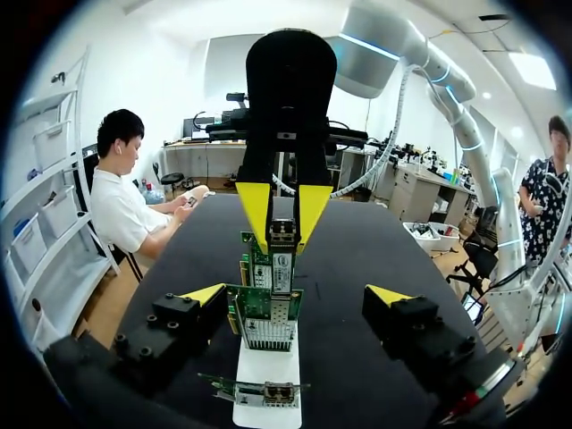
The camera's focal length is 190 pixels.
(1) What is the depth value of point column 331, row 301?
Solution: 0.301 metres
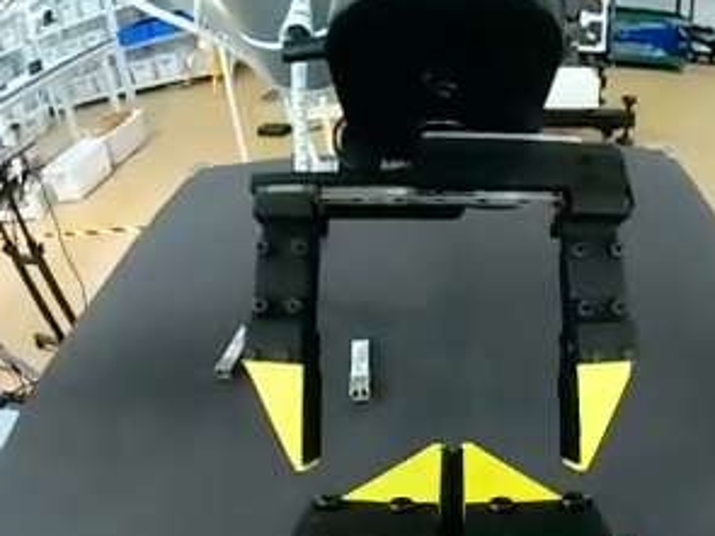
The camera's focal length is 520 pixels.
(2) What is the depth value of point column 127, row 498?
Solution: 0.318 metres
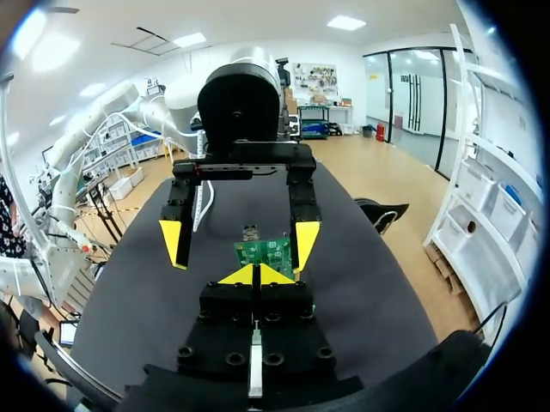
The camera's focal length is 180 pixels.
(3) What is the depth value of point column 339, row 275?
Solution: 0.278 metres
